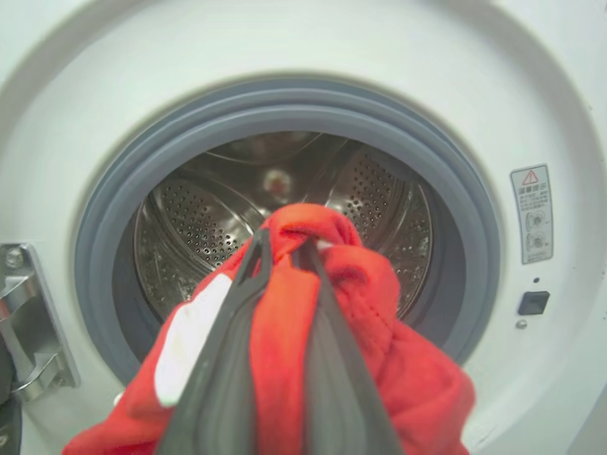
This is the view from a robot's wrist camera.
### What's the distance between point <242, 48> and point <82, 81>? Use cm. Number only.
10.0

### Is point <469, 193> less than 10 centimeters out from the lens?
No.

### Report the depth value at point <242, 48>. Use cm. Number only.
17.9

